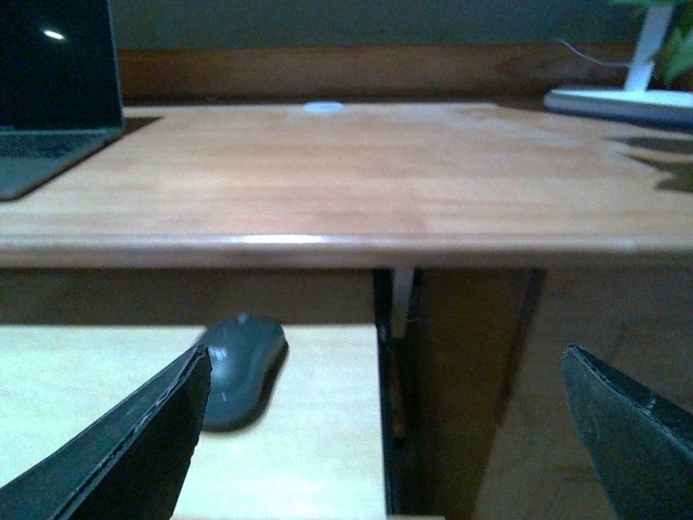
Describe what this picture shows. A wooden desk with a laptop on its left side and a dark computer mouse on a pale pulled-out surface below, seen between two dark gripper fingers.
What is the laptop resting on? The wooden desktop
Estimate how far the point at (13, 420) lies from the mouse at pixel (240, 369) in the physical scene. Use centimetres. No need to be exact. Roughly 15 cm
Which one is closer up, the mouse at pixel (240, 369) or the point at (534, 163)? The mouse at pixel (240, 369)
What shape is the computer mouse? A rounded, elongated oval
